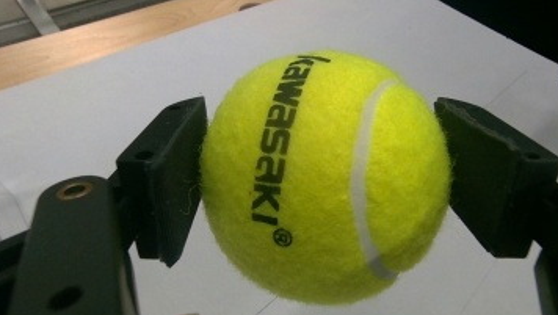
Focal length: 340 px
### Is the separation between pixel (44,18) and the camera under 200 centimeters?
Yes.

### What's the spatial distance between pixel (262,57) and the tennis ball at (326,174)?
Approx. 33.2 centimeters.

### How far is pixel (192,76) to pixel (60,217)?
Approx. 30.5 centimeters.

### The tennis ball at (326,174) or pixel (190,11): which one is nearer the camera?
The tennis ball at (326,174).

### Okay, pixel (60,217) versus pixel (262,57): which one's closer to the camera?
Pixel (60,217).

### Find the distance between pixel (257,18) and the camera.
Approx. 43.2 centimeters.

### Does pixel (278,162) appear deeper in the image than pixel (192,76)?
No.

